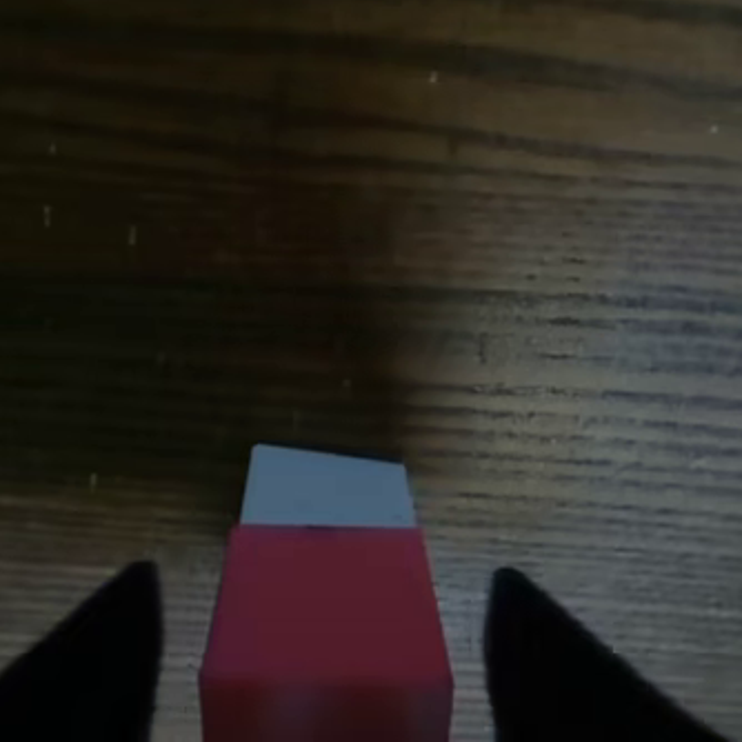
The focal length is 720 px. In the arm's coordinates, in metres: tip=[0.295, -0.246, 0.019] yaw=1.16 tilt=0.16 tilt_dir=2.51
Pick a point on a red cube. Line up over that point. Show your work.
Red cube: pixel (329, 636)
Where the gripper would land: (314, 500)
Gap right in the image ≈ 0.000 m
Gap up in the image ≈ 0.010 m, after correcting for the viewing angle (in raw pixels, the point is below the landing spot)
Image right, in the arm's axes = (cos(yaw), sin(yaw)) = (cos(1.16), sin(1.16)) = (0.399, 0.917)
Image up, in the arm's axes = (-sin(yaw), cos(yaw)) = (-0.917, 0.399)
Move = gap right × image right + gap up × image up = 0.000 × (0.399, 0.917) + 0.010 × (-0.917, 0.399) = (-0.009, 0.004) m
Target = tip + move = (0.295, -0.246) + (-0.009, 0.004) = (0.286, -0.242) m
Length of the move = √((-0.009)² + 0.004²) = 0.010 m
Already lined up (within 0.02 m)? 0.010 < 0.02, so yes
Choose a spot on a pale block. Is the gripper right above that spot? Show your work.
Pale block: pixel (329, 487)
Where the gripper would land: (314, 500)
Gap right in the image ≈ 0.002 m
Gap up in the image ≈ 0.007 m
Image right, in the arm's axes = (cos(yaw), sin(yaw)) = (cos(1.16), sin(1.16)) = (0.399, 0.917)
Image up, in the arm's axes = (-sin(yaw), cos(yaw)) = (-0.917, 0.399)
Move = gap right × image right + gap up × image up = 0.002 × (0.399, 0.917) + 0.007 × (-0.917, 0.399) = (-0.006, 0.005) m
Target = tip + move = (0.295, -0.246) + (-0.006, 0.005) = (0.289, -0.241) m
Length of the move = √((-0.006)² + 0.005²) = 0.008 m
Lined up (within 0.02 m)? 0.008 < 0.02, so yes
